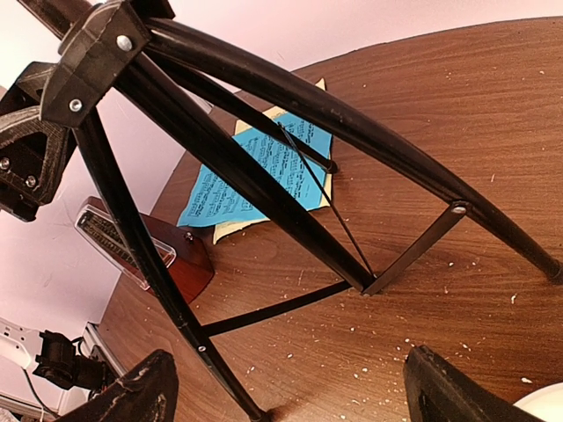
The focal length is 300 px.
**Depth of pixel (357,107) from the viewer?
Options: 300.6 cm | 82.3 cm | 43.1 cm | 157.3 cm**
43.1 cm

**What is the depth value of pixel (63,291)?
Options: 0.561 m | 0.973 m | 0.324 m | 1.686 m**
0.561 m

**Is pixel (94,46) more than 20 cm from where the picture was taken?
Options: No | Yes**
No

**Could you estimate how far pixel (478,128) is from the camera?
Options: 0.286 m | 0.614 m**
0.286 m

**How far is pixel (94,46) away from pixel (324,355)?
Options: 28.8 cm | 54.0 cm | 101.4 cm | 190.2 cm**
28.8 cm

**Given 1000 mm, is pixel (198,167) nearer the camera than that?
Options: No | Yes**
Yes

